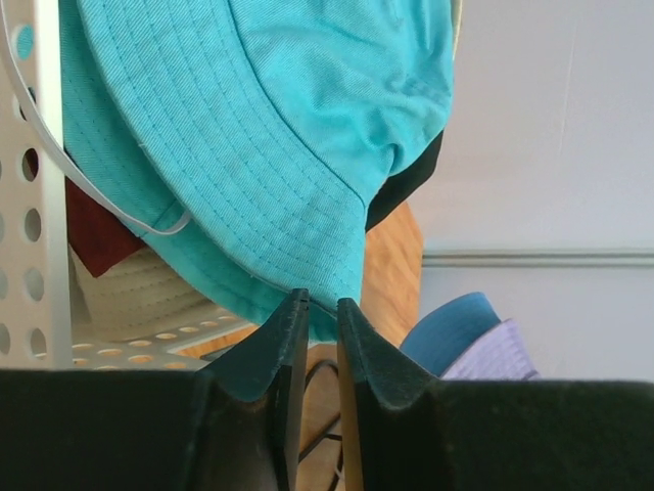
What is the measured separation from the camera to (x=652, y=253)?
0.808 metres

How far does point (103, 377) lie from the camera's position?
0.035 meters

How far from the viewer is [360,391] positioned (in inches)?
2.84

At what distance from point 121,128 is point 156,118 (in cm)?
1.6

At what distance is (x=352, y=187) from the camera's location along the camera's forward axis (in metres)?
0.172

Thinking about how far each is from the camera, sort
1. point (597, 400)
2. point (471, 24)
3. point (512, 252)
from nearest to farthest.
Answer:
point (597, 400) → point (471, 24) → point (512, 252)

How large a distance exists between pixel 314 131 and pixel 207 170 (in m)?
0.044

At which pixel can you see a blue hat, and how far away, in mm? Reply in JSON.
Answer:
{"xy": [456, 320], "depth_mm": 380}

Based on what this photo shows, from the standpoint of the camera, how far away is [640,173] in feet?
2.021

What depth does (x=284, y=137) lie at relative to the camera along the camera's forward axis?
0.519 ft

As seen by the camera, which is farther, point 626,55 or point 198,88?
point 626,55

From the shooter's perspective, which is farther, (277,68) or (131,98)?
(277,68)

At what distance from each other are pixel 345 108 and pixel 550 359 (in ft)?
2.649

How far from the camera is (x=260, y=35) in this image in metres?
0.155

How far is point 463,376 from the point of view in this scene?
13.04 inches

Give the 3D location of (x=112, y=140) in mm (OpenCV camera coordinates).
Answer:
(-70, -34, 144)

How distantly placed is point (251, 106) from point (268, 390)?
0.112 meters

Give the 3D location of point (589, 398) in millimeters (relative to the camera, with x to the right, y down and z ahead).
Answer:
(20, 12, 34)

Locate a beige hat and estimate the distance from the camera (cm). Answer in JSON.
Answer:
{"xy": [139, 297], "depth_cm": 17.7}
